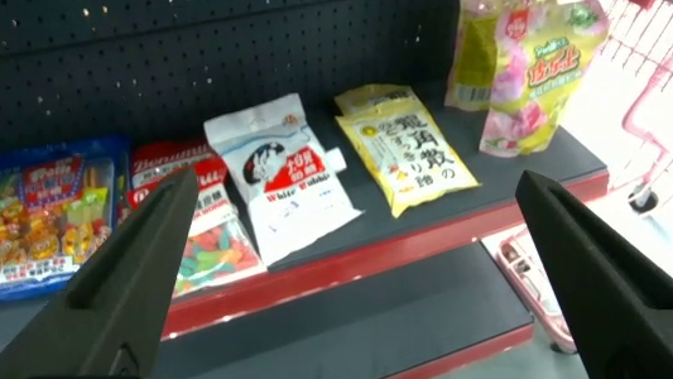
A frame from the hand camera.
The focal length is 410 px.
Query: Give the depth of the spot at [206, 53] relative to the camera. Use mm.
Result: 568 mm.
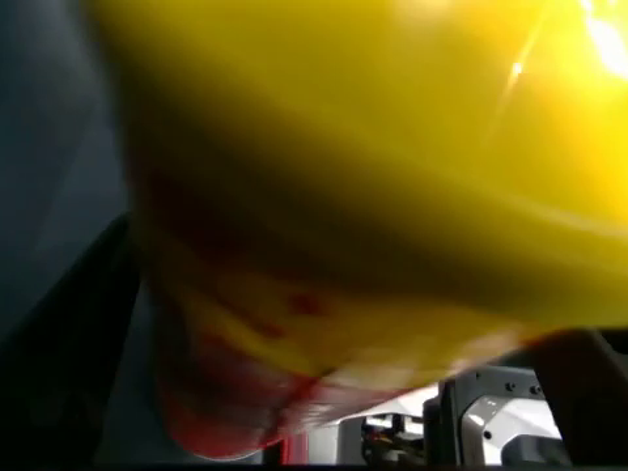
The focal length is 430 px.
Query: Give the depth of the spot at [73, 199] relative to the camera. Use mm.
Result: 230 mm.
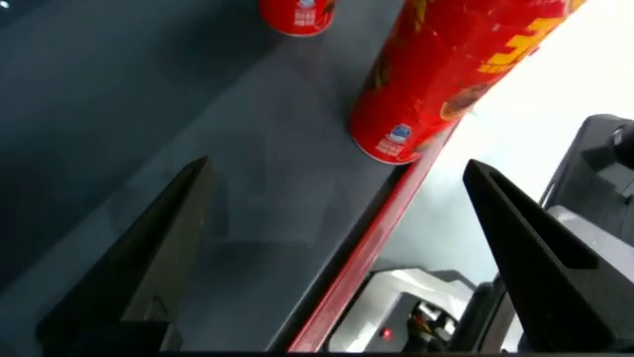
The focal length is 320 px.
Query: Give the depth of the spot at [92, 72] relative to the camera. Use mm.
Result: 233 mm.
